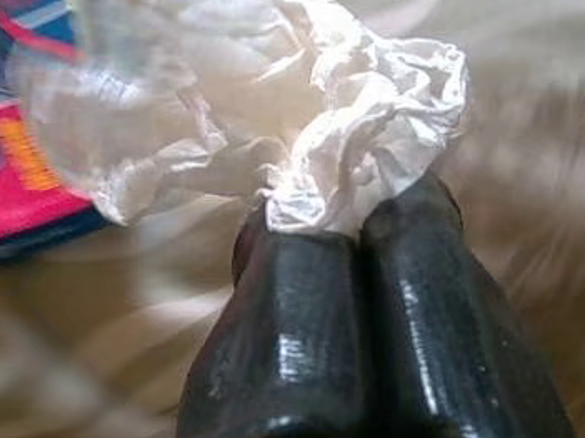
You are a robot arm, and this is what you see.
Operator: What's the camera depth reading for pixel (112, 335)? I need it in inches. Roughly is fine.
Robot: 8 inches
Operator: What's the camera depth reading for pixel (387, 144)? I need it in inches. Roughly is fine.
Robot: 3 inches
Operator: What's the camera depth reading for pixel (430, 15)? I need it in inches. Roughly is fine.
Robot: 8 inches
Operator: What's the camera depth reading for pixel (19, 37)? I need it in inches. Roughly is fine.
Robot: 8 inches
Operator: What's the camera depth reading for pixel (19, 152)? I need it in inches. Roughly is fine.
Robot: 7 inches
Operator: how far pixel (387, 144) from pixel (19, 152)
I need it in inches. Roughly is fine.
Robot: 5 inches
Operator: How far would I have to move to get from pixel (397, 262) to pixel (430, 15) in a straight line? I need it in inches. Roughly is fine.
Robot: 6 inches
